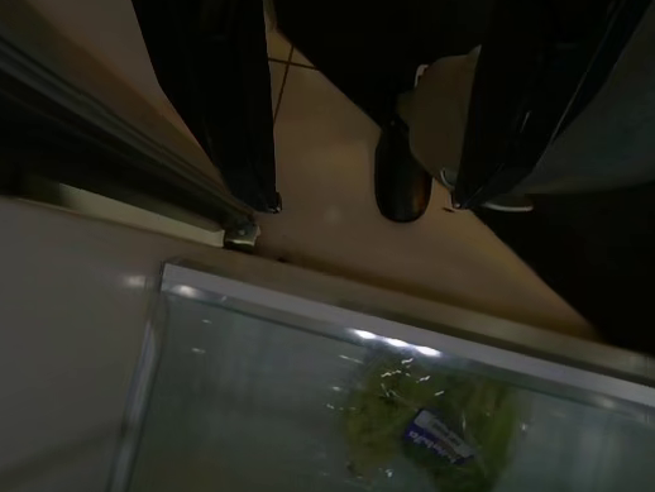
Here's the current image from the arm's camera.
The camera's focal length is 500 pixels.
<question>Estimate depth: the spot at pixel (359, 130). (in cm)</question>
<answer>I'd say 66.6 centimeters.</answer>
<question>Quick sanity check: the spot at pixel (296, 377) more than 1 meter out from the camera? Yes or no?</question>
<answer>No</answer>
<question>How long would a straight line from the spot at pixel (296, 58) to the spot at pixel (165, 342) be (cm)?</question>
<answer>They're about 43.9 centimeters apart.</answer>
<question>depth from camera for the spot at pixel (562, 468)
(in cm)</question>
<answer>47.5 centimeters, roughly.</answer>
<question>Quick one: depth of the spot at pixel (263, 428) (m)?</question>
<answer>0.489 meters.</answer>
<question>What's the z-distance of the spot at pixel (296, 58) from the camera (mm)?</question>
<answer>It's roughly 667 millimeters from the lens.</answer>
